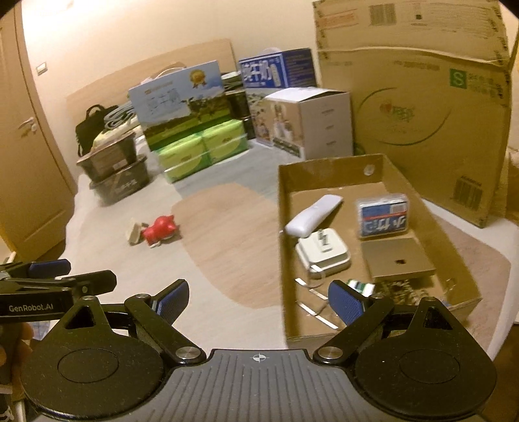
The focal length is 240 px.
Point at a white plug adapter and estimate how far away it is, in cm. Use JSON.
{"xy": [324, 252], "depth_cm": 30.3}
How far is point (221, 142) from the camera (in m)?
0.658
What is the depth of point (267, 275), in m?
0.332
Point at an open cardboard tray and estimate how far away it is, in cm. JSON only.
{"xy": [426, 232], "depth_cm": 28.3}
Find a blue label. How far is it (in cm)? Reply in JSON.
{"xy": [383, 216], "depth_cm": 31.4}
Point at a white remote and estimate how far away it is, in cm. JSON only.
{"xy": [313, 216], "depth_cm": 35.2}
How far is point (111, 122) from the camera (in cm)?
103.9
